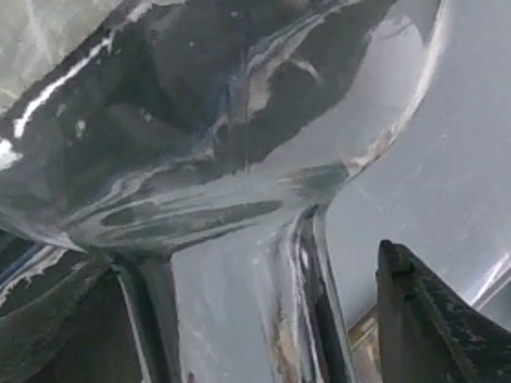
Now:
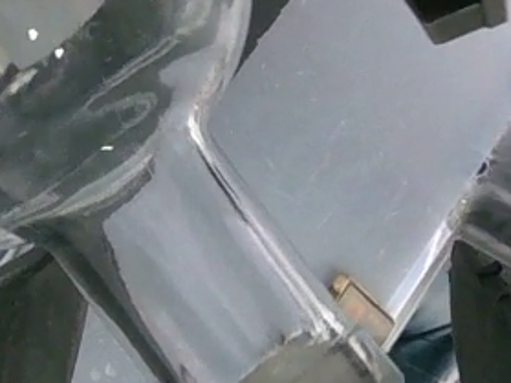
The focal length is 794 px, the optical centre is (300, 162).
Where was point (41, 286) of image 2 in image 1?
on the gripper
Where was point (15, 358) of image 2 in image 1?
on the gripper
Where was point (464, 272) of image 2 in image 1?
on the gripper
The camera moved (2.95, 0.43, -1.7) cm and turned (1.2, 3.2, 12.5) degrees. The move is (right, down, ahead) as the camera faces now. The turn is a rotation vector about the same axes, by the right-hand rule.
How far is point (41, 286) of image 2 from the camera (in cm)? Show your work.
In image 1: it moves with the camera, so can't triangulate
Estimated depth: about 12.4 cm
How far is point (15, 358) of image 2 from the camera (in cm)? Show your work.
In image 1: it moves with the camera, so can't triangulate
Estimated depth: about 11.2 cm
